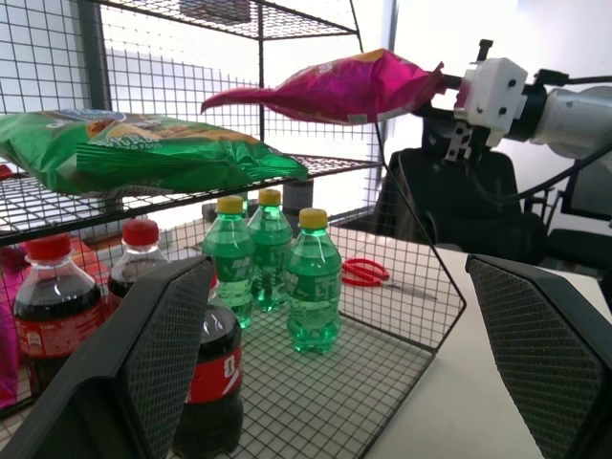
Query: Where along the depth axis is the point at <202, 137>, counting from the camera?
Result: Around 21.2 centimeters.
Query: Compute the depth of the point at <377, 62> in camera coordinates.
Result: Around 27.8 centimeters.
Query: the depth at the point at <519, 269>?
Result: Around 8.2 centimeters.
Query: Between the point at <199, 268> and the point at <246, 424>, how far is it?
Result: Around 27.8 centimeters.
